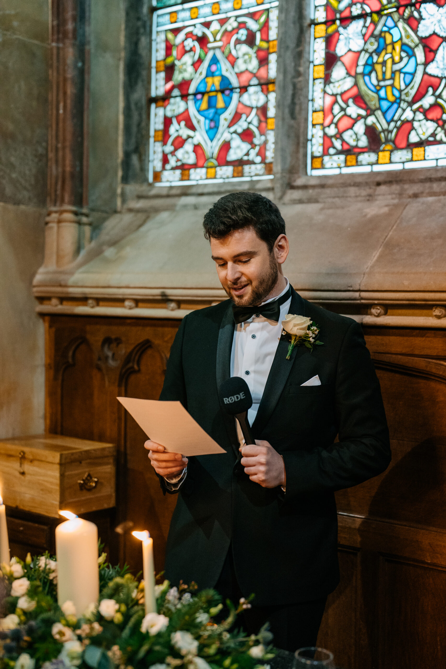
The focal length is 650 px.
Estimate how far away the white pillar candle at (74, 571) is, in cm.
101.7
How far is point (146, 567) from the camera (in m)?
1.014
